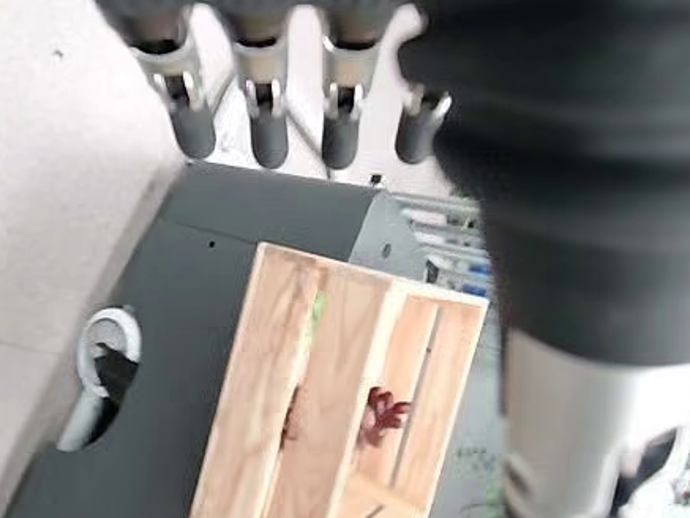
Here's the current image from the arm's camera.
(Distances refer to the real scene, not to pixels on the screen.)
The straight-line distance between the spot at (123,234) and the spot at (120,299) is 107 mm.
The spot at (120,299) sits 703 mm from the camera.
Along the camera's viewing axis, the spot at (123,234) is 749 mm out.
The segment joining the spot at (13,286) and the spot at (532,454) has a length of 722 mm.
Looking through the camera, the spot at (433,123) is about 151 mm away.
